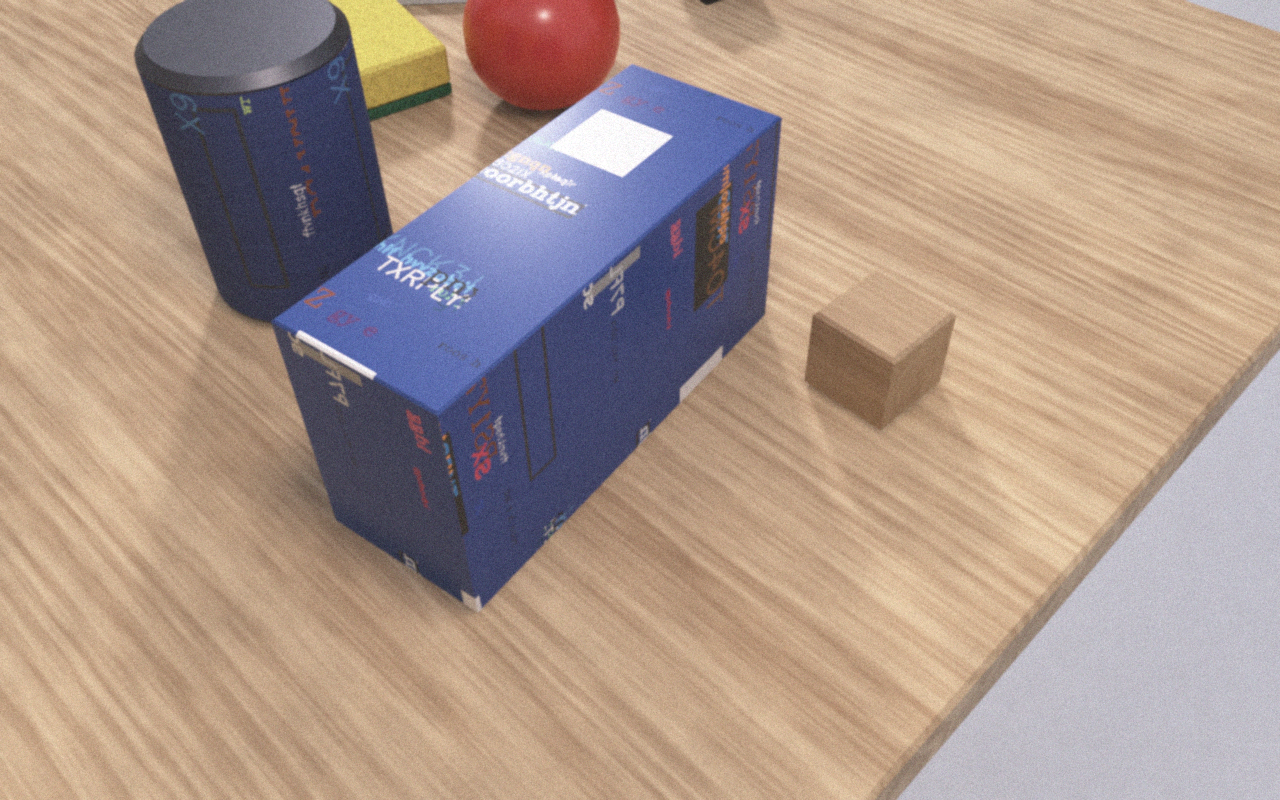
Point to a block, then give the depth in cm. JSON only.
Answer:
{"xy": [878, 348], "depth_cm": 38.8}

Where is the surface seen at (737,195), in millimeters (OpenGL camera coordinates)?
(33, 69, -386)

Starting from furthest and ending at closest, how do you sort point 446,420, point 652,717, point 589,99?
point 589,99, point 652,717, point 446,420

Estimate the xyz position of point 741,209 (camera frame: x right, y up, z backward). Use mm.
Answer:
(35, 66, -394)

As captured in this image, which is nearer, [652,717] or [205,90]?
[652,717]

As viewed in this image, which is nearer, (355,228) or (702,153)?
(702,153)

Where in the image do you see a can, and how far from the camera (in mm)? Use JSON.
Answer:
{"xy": [267, 143], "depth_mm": 392}

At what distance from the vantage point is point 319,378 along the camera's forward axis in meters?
0.323

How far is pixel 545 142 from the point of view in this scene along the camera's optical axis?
0.380 m

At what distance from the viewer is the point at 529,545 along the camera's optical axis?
0.367 meters

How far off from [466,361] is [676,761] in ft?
0.418

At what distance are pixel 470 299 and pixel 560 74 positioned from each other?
23.5cm

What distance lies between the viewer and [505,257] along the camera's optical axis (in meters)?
0.337

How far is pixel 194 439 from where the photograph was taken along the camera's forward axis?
41.2 cm

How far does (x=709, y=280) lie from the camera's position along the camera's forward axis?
39.6cm

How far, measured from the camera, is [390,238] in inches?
13.56

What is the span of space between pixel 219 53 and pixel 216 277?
0.316 feet

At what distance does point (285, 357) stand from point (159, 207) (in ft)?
0.747

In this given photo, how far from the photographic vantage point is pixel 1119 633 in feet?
4.143
